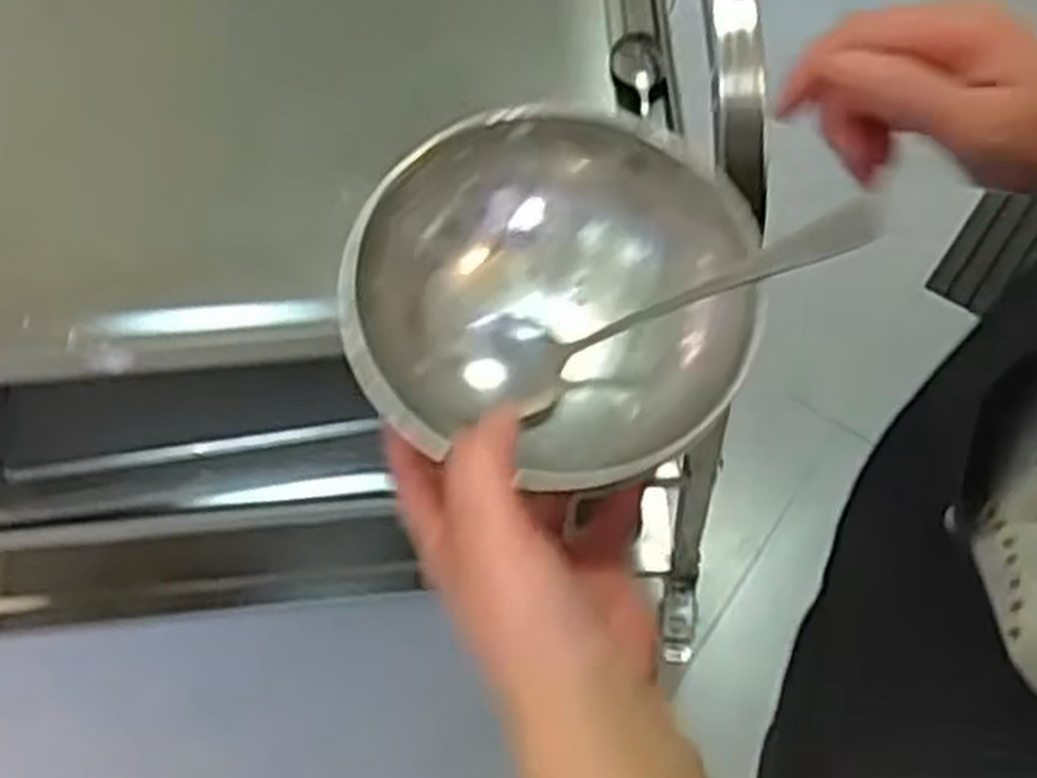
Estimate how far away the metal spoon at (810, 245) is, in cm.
40.0
